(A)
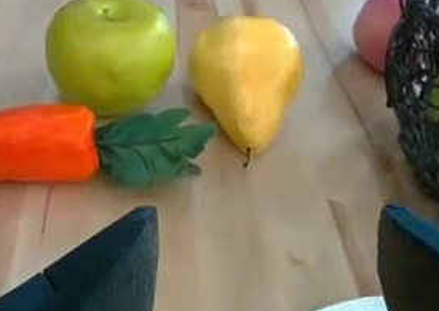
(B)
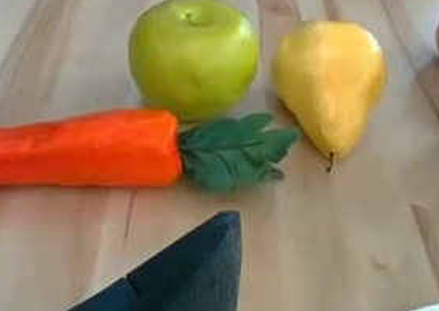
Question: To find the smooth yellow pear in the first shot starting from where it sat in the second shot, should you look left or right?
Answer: left

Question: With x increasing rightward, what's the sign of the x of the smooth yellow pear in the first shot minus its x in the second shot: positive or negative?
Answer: negative

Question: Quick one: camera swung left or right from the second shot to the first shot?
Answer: right

